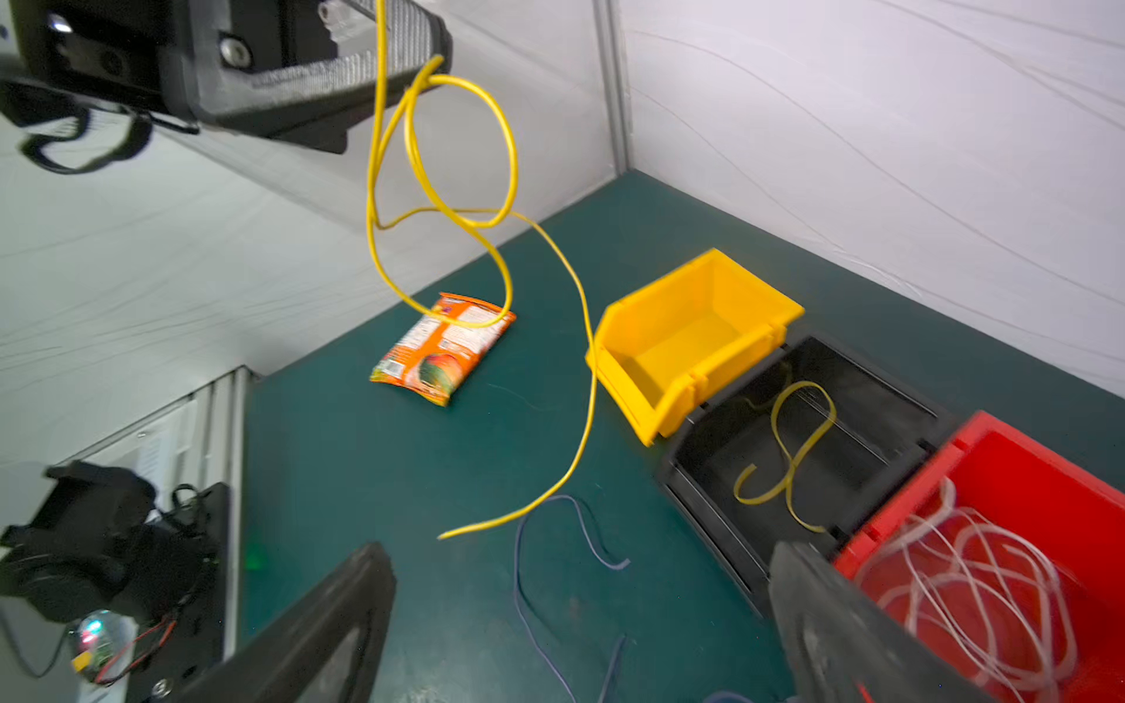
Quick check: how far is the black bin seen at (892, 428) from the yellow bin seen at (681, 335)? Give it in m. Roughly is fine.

Somewhere around 0.21 m.

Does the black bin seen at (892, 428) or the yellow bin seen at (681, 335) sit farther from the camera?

The yellow bin is the farther one.

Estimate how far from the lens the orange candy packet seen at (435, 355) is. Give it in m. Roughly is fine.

Its depth is about 0.51 m.

